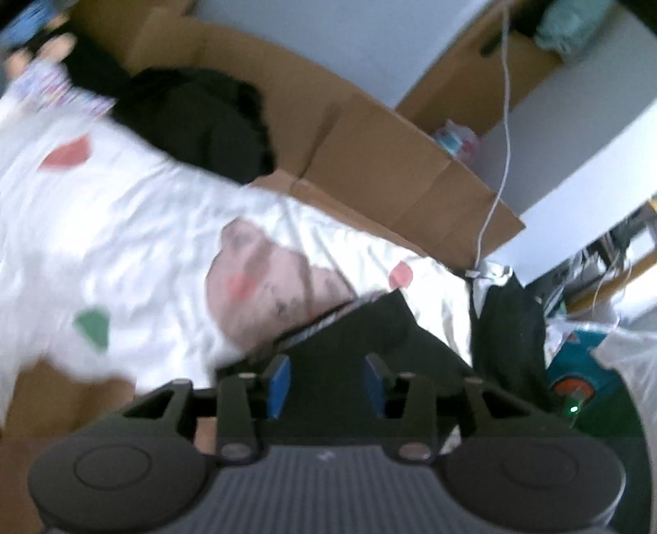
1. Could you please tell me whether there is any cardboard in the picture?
Yes, there is.
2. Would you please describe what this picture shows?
A dark gripper is in front of a white fabric with pink, red and green patches, with black cloth, brown cardboard and a white cable also in view.
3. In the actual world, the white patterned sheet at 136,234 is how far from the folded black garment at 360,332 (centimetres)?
32.9 cm
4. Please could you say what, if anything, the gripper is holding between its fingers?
Nothing appears to be held.
